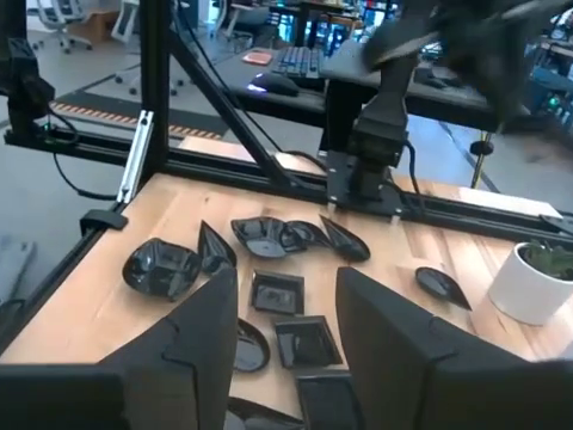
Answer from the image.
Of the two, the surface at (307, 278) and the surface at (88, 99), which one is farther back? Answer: the surface at (88, 99)
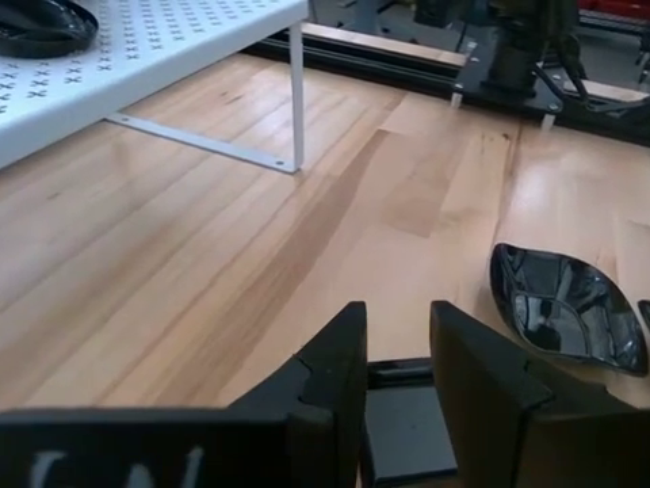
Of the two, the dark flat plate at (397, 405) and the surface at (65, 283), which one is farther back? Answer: the surface at (65, 283)
